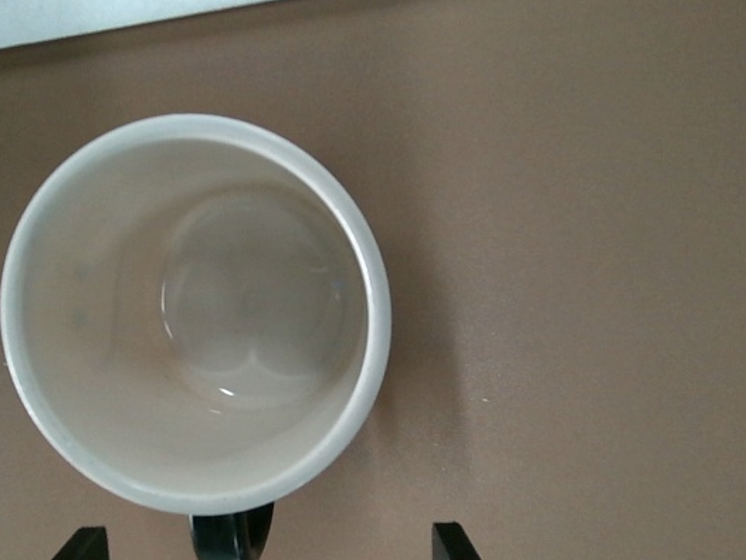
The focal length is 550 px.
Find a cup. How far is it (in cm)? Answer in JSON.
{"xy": [196, 294], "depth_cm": 21.6}
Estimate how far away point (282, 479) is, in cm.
13.1
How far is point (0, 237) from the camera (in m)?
0.220
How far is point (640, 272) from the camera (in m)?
0.200
